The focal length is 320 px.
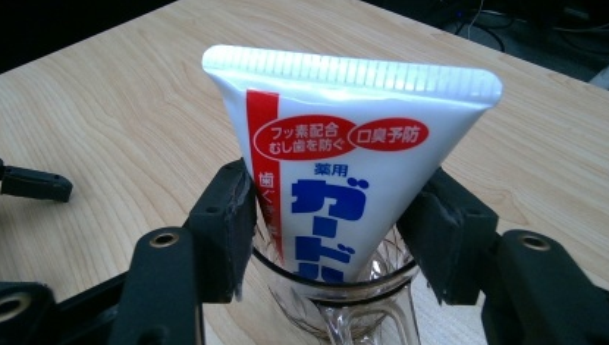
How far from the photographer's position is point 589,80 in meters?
1.261

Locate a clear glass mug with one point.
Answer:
(358,311)

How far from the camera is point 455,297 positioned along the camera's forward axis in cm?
7.6

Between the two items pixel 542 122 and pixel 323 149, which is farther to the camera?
pixel 542 122

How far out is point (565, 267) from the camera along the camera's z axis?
2.33 inches

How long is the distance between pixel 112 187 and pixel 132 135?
57mm

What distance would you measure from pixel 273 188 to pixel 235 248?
17mm

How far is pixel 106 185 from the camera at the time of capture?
252mm

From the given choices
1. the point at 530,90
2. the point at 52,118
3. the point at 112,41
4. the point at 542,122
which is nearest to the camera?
the point at 542,122

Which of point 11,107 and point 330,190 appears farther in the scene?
point 11,107

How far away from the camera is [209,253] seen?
7.3 centimetres

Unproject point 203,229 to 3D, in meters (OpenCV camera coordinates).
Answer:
(-0.023, 0.013, 0.071)

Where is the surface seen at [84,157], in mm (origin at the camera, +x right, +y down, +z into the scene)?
(-191, -13, 274)

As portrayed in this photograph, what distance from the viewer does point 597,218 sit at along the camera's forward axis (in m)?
0.207

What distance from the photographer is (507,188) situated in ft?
0.737

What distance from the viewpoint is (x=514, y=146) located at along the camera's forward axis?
24.9 centimetres

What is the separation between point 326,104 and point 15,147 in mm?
356

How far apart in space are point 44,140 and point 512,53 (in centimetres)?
167.7

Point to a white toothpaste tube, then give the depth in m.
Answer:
[344,144], 0.059 m
